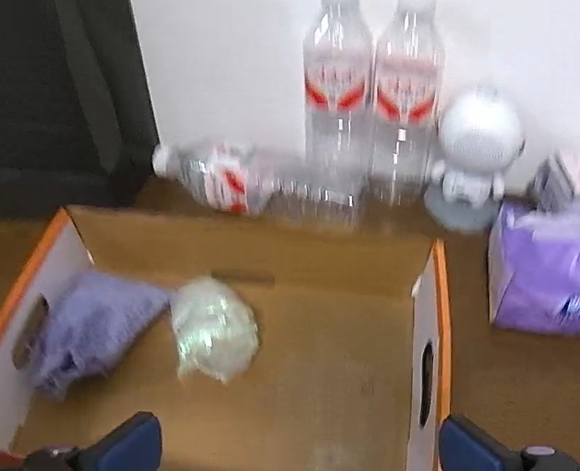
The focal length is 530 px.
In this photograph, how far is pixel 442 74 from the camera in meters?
0.442

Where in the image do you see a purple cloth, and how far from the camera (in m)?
[94,325], 0.391 m

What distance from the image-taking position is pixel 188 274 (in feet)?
1.569

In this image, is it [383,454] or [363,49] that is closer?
[383,454]

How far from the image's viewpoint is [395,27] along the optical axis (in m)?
0.432

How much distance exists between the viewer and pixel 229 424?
373 mm

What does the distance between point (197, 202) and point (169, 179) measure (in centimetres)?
5.6

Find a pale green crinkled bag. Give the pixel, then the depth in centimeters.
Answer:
(212, 328), 37.9 centimeters

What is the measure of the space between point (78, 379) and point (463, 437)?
1.204 ft

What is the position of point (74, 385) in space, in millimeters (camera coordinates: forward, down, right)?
(397, 119, -178)

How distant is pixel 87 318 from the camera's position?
390 mm

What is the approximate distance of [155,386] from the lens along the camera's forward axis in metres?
0.396

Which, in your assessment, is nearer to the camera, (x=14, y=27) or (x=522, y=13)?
(x=14, y=27)

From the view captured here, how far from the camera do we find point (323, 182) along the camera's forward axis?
48.5 centimetres

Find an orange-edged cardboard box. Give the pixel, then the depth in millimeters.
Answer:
(431, 296), 391 millimeters

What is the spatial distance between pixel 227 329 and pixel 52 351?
139 millimetres

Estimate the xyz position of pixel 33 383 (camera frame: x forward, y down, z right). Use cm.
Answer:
(36.1, 10.9, -19.8)

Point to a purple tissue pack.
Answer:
(564,281)

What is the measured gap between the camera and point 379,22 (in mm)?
455

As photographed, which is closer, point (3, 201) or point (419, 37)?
point (419, 37)

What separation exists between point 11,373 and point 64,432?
6.3 cm
